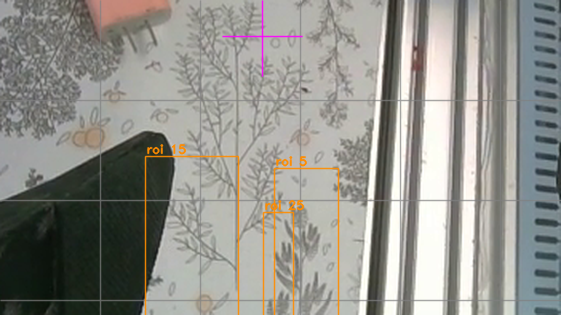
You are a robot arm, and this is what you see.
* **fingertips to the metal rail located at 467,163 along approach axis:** 13.6 cm
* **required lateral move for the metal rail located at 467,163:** right
